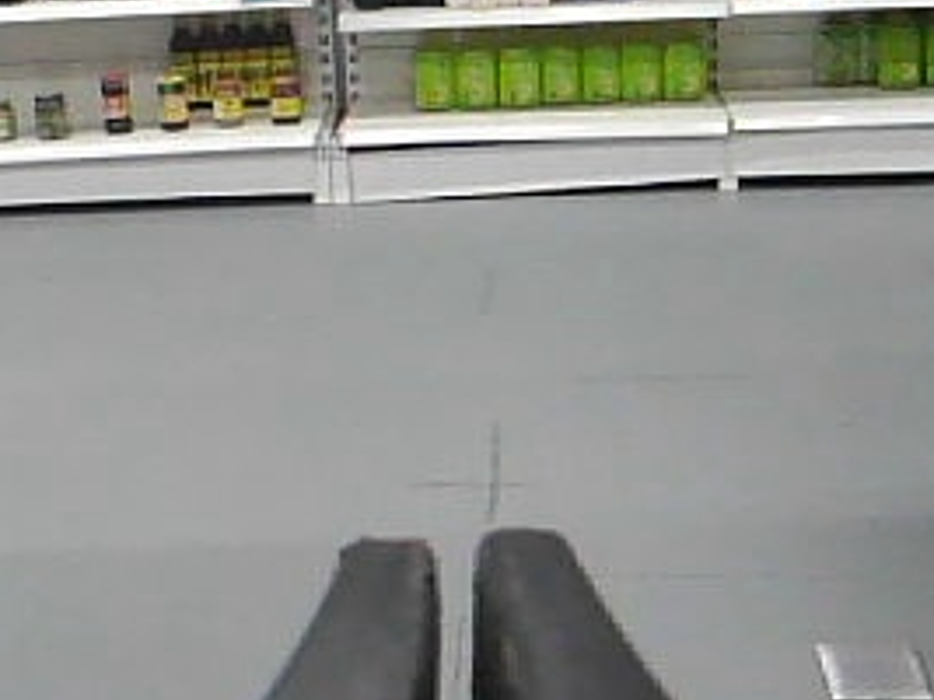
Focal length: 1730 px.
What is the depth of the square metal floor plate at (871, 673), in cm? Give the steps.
True span: about 11.5 cm
Opposite edges: (823, 673), (928, 673)
Span in pixels = 928 - 823 = 105 px
Depth = focal length * true span / span in pixels = 1730 * 11.5 / 105 = 189.5 cm
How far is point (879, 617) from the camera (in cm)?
204.4
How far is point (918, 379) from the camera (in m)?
2.758
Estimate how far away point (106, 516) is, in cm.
241.1
